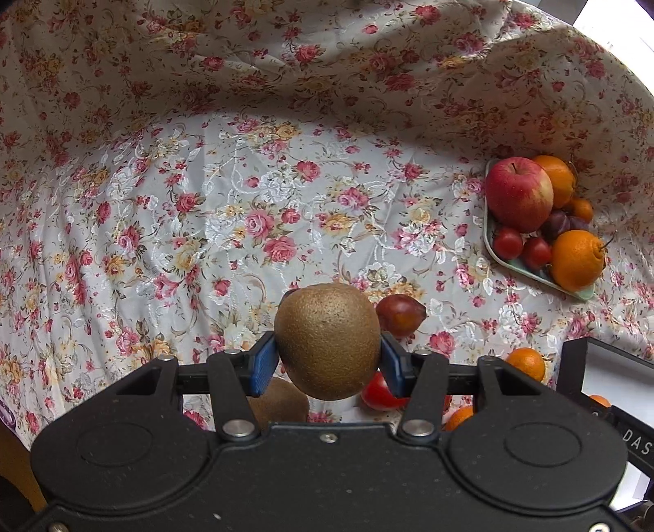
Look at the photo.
For the surface at (299,58) versus the surface at (482,150), closer to the camera is the surface at (299,58).
The distance from the camera to the surface at (254,319) is 24cm.
Along the camera's viewing axis, the surface at (222,338) is 23cm out.
The surface at (86,313) has a depth from the camera of 22cm.
As the crow flies, the surface at (482,150) to the surface at (299,58) is 24cm.
The surface at (246,80) appears at a camera distance of 29cm.
The range from the camera to the surface at (206,39) is 25cm.
